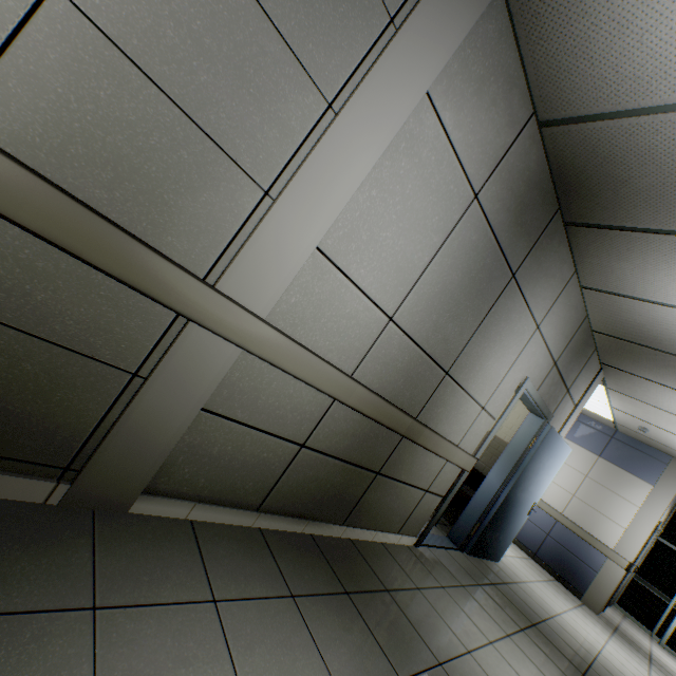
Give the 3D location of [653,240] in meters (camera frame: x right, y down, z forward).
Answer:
(2.39, -0.74, 2.56)

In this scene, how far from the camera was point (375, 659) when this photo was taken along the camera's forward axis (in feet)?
5.91

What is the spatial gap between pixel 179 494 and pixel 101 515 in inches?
13.7

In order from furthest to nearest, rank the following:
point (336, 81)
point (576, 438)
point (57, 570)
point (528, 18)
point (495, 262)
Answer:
point (576, 438) > point (495, 262) > point (528, 18) > point (336, 81) > point (57, 570)

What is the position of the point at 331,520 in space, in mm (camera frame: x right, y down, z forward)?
(-54, 1427, 2646)

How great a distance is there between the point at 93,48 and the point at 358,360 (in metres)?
1.79

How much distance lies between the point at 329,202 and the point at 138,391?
1228mm

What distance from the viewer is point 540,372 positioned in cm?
390

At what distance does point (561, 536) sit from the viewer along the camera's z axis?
7043 millimetres

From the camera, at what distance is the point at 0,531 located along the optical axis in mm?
1218

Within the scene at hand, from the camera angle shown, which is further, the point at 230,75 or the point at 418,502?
the point at 418,502

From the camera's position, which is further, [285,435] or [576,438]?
[576,438]

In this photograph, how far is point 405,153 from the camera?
183 centimetres

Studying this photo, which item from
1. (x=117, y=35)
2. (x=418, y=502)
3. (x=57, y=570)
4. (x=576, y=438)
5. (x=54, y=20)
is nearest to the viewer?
(x=54, y=20)

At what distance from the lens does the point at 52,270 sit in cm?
118

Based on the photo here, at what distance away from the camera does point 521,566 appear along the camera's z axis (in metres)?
5.89

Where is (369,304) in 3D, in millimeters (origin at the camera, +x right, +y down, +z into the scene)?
(191, -204, 2068)

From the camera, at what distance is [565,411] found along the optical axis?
4.91m

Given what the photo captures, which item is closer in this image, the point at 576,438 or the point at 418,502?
the point at 418,502

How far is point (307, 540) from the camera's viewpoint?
95.3 inches

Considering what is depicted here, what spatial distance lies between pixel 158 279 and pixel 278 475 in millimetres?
1418

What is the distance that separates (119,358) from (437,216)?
6.22 ft

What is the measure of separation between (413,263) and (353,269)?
47cm
